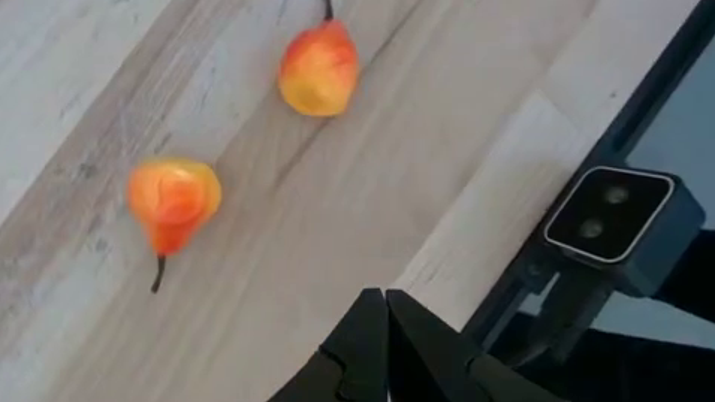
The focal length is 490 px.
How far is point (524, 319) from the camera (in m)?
0.23
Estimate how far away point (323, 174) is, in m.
0.20
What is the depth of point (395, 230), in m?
0.21
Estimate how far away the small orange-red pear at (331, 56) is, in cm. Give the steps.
Physical size ≈ 2.4 cm
Opposite edges: (293, 40), (358, 67)
Size in the image = sqrt((358 - 293)^2 + (67 - 40)^2) = 70 px
Depth = focal length * physical size / size in the image = 490 * 2.4 / 70 = 16.8 cm
